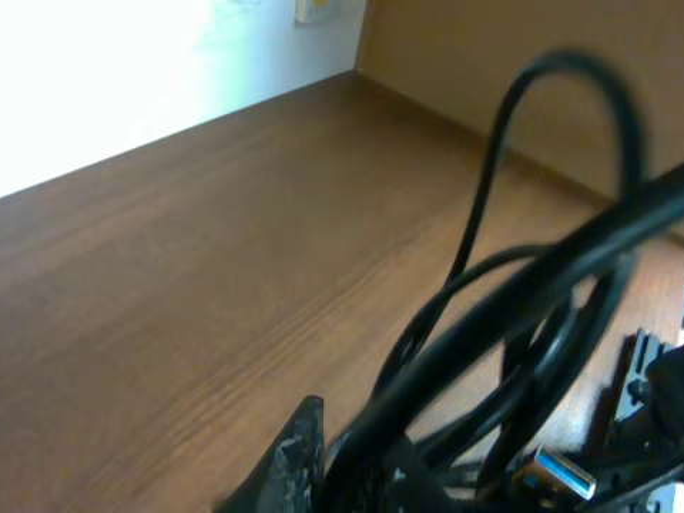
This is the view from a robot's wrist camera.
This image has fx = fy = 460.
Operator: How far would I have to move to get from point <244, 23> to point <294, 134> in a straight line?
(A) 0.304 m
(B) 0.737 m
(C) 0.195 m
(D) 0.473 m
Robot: C
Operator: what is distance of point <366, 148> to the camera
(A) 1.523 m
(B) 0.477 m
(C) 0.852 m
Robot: C
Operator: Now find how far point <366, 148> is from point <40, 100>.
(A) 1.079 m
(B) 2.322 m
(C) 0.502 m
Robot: C
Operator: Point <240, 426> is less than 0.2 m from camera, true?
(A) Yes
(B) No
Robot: B
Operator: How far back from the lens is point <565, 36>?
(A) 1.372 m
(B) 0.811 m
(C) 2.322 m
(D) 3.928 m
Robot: B
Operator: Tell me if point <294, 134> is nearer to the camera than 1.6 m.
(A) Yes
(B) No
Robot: A
